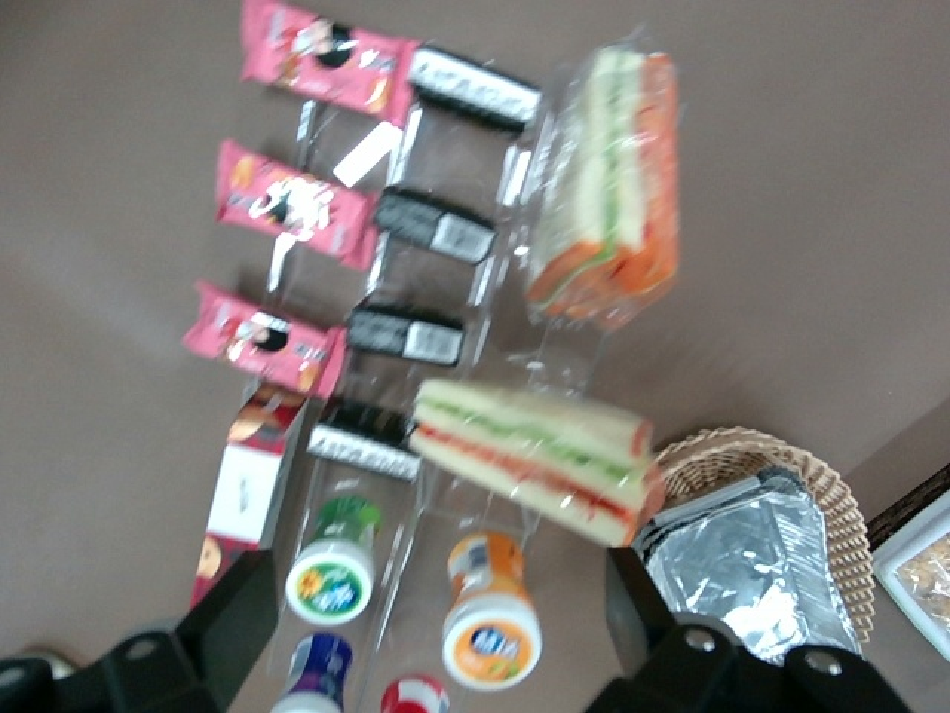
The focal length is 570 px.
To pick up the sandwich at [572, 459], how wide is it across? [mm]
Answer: 63mm
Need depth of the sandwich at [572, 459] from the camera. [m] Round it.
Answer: 0.29m
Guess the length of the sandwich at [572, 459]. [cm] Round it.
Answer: 15cm
